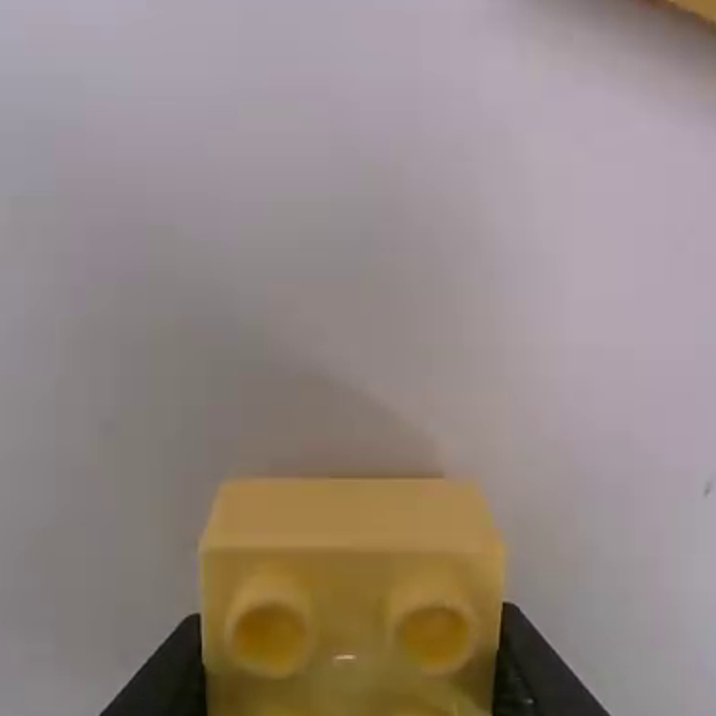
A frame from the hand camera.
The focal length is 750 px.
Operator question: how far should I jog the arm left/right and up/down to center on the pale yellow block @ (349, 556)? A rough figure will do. Left by 0 centimetres / up by 2 centimetres
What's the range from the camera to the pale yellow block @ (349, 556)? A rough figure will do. 8 centimetres
